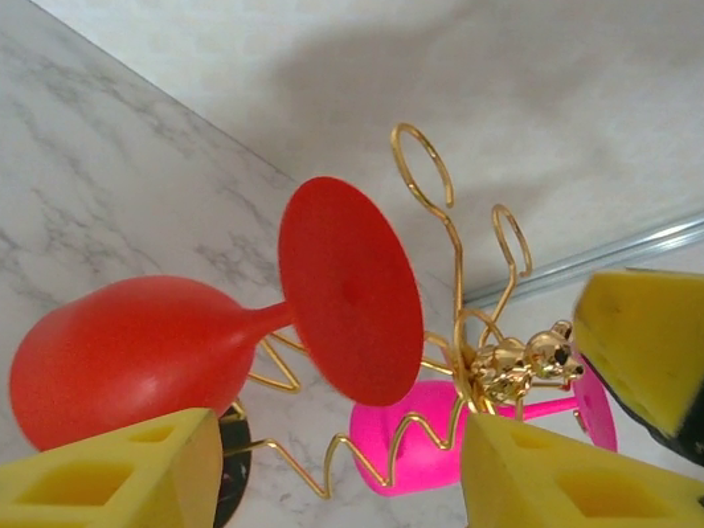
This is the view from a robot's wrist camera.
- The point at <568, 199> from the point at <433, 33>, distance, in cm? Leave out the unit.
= 35.6
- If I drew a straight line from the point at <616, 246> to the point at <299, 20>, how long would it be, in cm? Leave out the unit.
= 62.6
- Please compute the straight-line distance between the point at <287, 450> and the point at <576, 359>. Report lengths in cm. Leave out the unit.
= 36.8
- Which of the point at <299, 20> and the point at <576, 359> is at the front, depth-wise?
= point at <576, 359>
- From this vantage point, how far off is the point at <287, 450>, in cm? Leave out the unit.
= 52.4
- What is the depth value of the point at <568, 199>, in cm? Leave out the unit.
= 74.4
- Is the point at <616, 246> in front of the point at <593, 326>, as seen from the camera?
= no
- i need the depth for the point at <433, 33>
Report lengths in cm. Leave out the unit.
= 50.4
